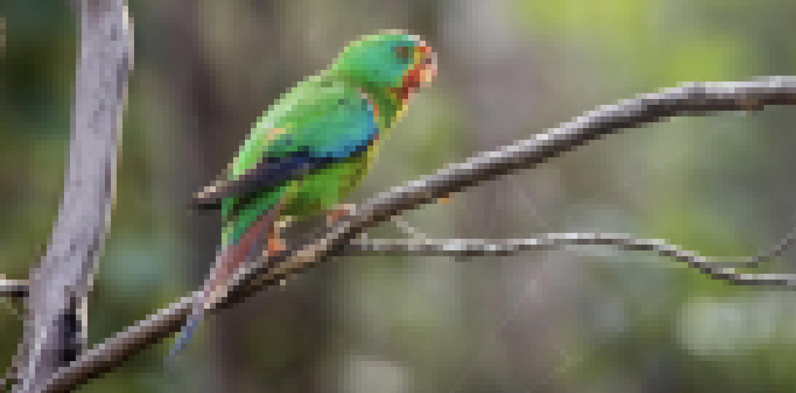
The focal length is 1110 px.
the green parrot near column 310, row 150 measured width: 7 centimeters.
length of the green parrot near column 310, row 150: 23 centimeters.
